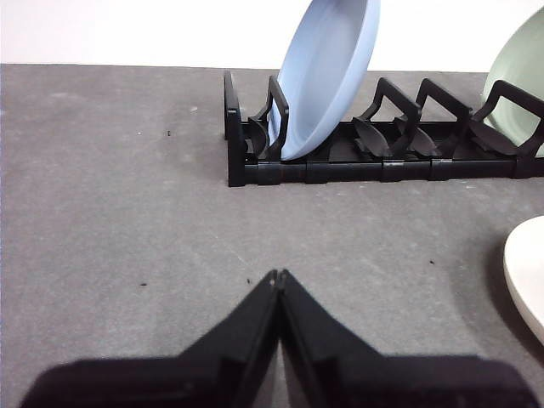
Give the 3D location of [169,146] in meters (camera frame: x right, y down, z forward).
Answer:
(-0.124, -0.066, 0.440)

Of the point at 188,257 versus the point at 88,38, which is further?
the point at 88,38

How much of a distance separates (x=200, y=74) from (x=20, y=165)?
35.7cm

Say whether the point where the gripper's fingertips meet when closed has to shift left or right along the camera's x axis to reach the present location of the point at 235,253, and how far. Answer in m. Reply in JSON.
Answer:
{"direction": "left", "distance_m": 0.034}

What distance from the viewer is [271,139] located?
1.392 ft

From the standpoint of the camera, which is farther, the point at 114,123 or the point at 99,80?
the point at 99,80

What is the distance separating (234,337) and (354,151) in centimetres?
39.2

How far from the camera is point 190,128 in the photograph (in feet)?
1.585

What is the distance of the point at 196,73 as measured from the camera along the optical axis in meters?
0.667

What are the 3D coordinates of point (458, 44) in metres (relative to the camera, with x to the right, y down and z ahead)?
(0.353, -0.314, 0.761)

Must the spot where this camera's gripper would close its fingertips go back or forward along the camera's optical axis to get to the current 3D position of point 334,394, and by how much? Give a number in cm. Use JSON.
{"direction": "back", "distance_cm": 6.8}

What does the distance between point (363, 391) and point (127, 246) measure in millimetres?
281

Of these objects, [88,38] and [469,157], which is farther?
[88,38]

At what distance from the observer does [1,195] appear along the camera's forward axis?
34.1 cm

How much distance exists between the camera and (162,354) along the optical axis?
22.8cm

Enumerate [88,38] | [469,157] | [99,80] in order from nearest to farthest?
[469,157]
[99,80]
[88,38]

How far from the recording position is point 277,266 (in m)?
0.295

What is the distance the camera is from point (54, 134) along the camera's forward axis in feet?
1.453

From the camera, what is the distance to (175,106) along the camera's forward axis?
1.763 feet

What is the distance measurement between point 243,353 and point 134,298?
0.205 meters

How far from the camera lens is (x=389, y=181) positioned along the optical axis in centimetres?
41.0

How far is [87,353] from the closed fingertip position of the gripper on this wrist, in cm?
16.2

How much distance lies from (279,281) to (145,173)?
308 millimetres

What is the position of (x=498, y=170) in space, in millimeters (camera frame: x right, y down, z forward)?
(242, -38, 427)

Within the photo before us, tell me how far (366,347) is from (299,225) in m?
0.256

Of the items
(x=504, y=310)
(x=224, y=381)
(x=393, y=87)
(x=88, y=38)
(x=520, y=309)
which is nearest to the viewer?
(x=224, y=381)

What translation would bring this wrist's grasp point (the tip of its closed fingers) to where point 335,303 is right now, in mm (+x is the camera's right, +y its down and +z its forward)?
(39, 39, 147)
